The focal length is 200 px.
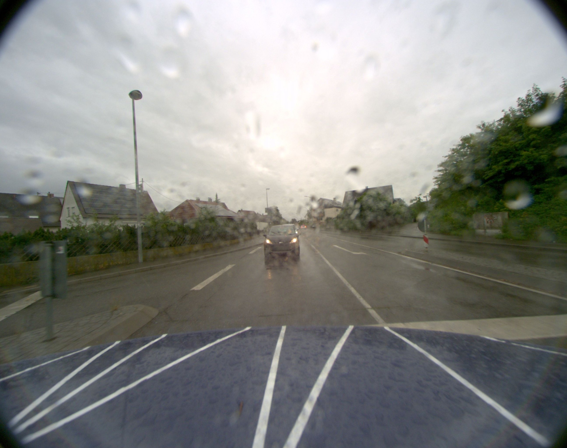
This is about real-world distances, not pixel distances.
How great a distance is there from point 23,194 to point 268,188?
43660 mm

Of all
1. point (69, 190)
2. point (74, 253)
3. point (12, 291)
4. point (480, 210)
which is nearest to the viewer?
point (12, 291)

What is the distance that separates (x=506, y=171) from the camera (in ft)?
45.2

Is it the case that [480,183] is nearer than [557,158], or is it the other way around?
[557,158]

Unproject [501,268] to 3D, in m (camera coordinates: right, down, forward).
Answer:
(6.20, 1.20, 5.69)

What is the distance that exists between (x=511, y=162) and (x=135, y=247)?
956 inches

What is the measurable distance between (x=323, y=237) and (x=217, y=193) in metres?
39.4

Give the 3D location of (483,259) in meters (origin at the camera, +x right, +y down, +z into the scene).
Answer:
(7.58, 1.29, 7.60)

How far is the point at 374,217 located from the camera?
27.2 metres

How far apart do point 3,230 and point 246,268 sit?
116 ft

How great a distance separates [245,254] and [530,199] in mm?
18718

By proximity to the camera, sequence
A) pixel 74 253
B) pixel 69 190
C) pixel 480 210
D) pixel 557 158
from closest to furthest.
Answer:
pixel 74 253, pixel 557 158, pixel 480 210, pixel 69 190

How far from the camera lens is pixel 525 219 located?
11.5m

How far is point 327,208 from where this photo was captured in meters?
75.0

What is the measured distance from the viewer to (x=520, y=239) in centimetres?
1128

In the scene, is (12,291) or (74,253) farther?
(74,253)

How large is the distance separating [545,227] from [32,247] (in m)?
23.2

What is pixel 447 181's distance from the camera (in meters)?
18.8

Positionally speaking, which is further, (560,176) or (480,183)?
(480,183)

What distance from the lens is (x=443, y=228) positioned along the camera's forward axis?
16.9m

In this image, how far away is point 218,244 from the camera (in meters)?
13.8

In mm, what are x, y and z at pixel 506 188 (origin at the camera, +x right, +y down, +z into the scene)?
(15966, -2687, 14345)

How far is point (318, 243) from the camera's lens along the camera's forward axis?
15.4 metres
